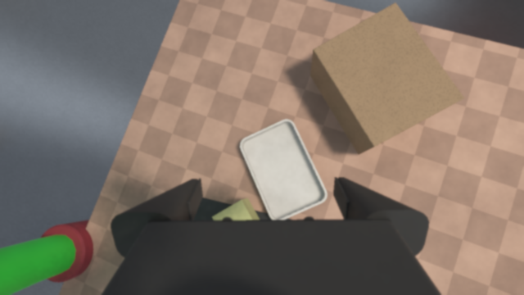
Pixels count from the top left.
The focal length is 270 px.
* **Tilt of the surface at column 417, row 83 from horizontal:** 0 deg
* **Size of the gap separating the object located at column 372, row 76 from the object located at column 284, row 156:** 6 cm
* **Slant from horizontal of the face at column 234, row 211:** 0 deg
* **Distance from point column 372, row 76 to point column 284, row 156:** 17 cm
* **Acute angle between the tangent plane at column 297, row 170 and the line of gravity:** 90 deg
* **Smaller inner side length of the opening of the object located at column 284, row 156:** 9 cm
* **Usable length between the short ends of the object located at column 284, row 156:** 13 cm
